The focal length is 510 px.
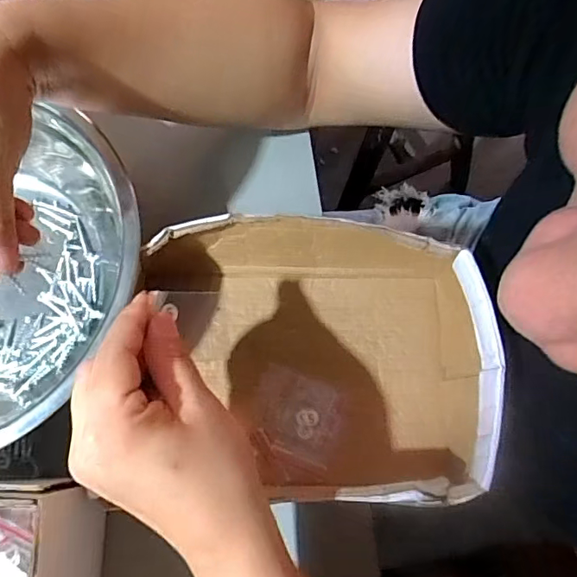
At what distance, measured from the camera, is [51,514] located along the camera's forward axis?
249 mm

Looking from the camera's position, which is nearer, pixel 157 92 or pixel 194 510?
pixel 194 510

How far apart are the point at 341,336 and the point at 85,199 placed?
0.726 feet

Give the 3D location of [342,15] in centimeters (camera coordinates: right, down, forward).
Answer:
(3.6, -18.3, 34.1)

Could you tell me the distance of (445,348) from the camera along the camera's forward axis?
0.361 m

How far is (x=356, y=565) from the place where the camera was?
0.343 m

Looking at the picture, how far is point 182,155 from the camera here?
0.406m

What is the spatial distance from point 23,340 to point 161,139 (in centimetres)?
18.0

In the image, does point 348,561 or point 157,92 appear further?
point 348,561

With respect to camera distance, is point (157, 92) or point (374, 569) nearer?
point (157, 92)

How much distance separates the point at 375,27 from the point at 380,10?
0.014 metres

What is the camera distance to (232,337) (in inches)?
14.44

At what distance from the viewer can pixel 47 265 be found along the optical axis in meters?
0.382

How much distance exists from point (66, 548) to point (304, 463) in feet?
0.496

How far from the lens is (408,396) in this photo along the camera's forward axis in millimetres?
353

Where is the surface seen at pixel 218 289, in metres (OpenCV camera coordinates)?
(-0.051, 0.001, 0.373)

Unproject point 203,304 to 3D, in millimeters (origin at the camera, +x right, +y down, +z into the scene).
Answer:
(-62, 12, 368)

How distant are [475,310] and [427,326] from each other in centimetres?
5.5

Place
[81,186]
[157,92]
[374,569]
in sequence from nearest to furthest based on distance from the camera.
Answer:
[157,92] < [374,569] < [81,186]

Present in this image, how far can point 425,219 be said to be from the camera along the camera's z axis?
0.579m

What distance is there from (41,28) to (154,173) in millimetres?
164

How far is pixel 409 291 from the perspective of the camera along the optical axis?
37.4 centimetres

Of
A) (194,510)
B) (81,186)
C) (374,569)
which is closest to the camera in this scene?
(194,510)
